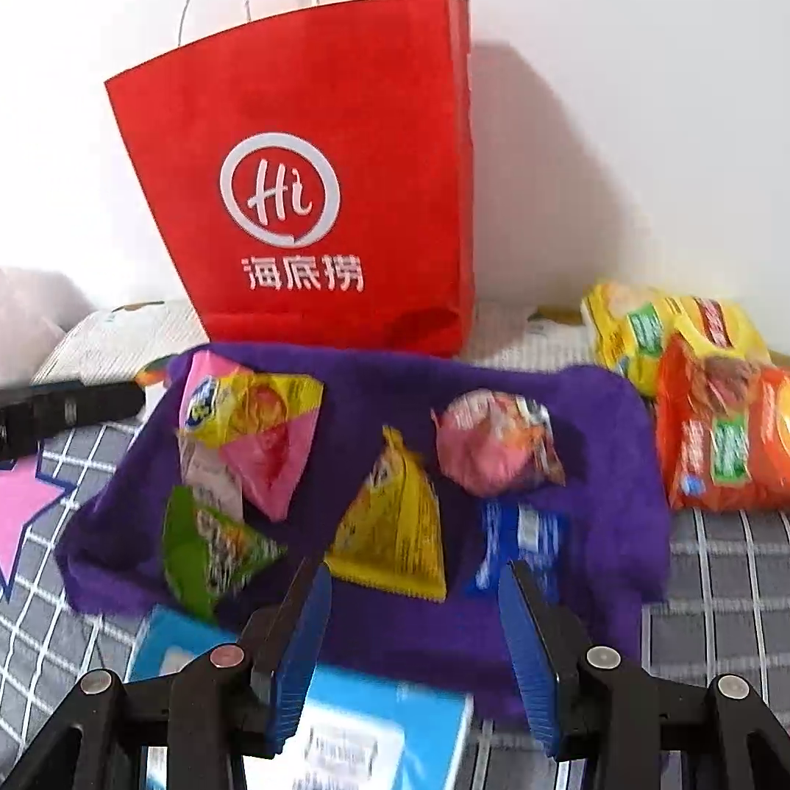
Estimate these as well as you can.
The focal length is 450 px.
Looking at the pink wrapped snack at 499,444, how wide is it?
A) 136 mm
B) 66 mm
B
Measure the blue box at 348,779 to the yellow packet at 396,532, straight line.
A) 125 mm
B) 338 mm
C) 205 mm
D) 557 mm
A
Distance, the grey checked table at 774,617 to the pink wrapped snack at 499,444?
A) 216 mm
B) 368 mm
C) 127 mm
A
